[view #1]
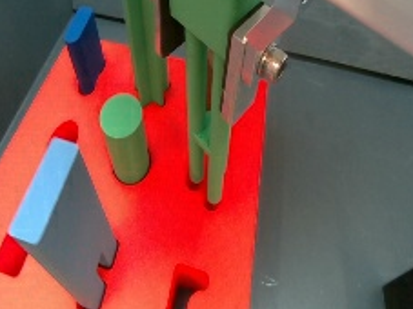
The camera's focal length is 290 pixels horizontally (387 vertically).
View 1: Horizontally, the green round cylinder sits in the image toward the left.
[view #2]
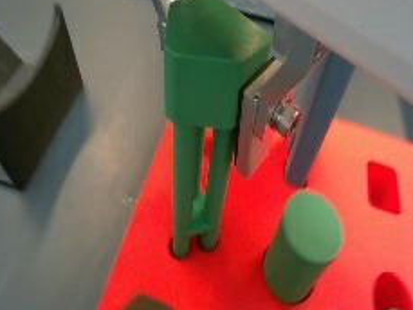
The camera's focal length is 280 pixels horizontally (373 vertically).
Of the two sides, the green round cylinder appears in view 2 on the right.
